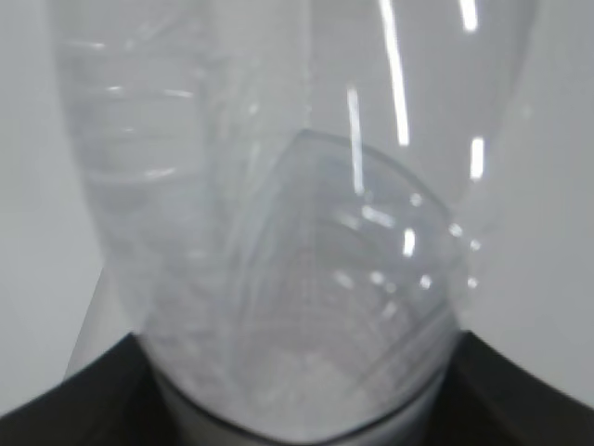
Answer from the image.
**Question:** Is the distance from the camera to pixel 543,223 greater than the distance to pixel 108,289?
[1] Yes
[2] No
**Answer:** [2]

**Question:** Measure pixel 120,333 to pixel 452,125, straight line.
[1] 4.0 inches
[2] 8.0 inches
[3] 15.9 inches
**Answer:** [3]

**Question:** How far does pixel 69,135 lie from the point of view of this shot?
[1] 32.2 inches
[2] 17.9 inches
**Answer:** [2]

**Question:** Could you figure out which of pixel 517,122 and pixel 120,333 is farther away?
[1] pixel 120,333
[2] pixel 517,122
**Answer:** [1]

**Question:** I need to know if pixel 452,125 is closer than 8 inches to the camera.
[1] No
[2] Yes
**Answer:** [1]

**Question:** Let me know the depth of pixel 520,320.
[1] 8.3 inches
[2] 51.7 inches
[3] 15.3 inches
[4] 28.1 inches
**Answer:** [3]

